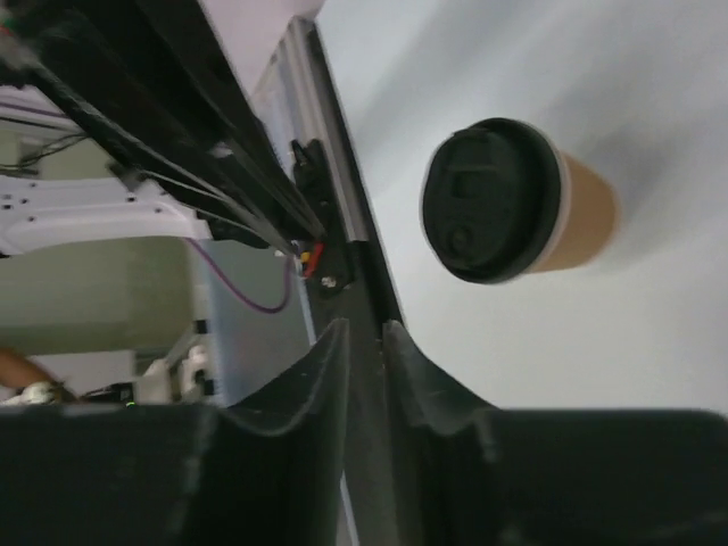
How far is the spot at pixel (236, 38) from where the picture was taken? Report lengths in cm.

65.1

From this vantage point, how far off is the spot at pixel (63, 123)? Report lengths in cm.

66.2

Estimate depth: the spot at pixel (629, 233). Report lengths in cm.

26.9

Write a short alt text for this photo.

Gripper near a lidded paper cup

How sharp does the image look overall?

Rather soft and blurry

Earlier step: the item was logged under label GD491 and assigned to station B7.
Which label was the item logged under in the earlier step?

The item was logged under label GD491.

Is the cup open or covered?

Covered with a lid

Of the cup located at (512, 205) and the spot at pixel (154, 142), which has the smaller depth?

spot at pixel (154, 142)

